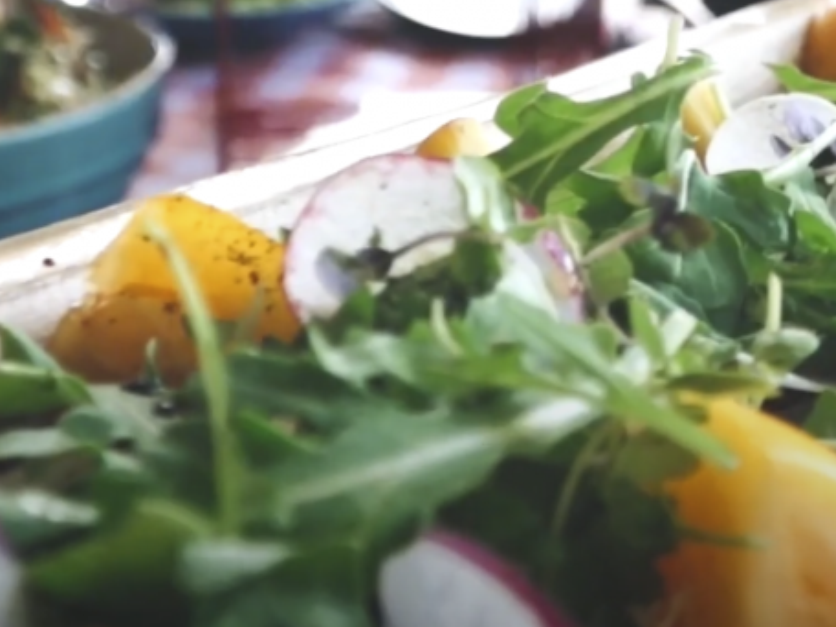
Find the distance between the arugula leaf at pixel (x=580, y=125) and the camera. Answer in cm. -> 67.5 centimetres
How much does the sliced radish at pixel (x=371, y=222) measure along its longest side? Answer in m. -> 0.049 metres
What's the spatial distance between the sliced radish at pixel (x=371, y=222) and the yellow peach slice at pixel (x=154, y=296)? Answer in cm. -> 6.5 centimetres
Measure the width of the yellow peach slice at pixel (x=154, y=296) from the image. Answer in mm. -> 41 millimetres
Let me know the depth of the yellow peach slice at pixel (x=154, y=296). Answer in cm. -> 63.5 centimetres
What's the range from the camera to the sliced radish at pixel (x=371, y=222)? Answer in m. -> 0.609 metres
